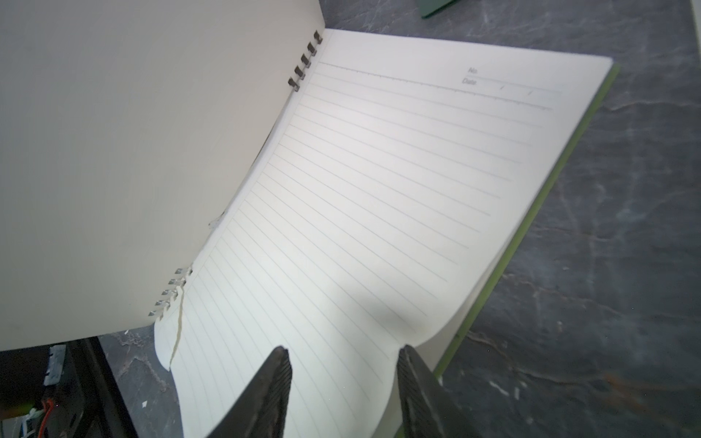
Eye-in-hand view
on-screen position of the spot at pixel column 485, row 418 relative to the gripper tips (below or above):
below
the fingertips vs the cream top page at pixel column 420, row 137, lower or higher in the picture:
lower
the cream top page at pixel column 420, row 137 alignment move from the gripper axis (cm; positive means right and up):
(4.1, 6.4)
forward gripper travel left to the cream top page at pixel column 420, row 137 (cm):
7.9
